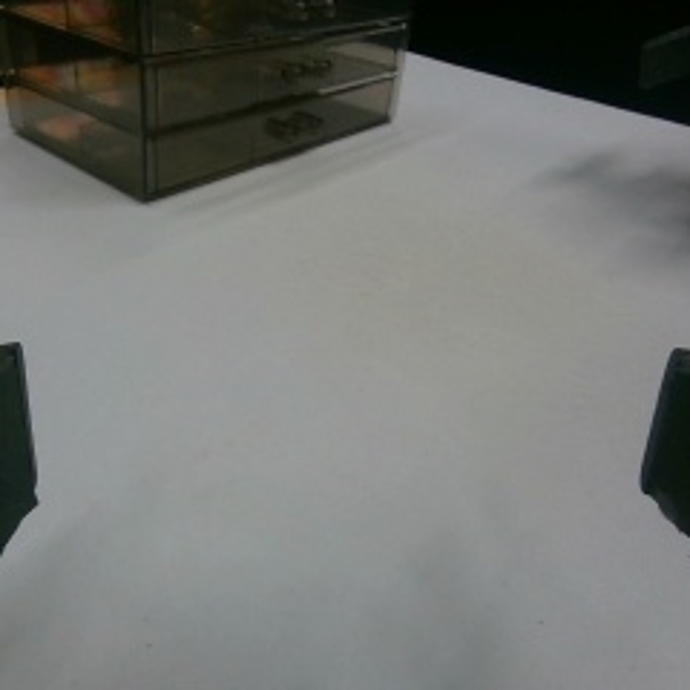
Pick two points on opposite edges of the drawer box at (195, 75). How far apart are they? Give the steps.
Physical size: about 22.1 cm
Endpoints: (8, 70), (364, 80)
Size in pixels = sqrt((364 - 8)^2 + (80 - 70)^2) = 356 px
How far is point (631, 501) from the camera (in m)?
0.194
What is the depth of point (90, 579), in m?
0.157
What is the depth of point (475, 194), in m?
0.376
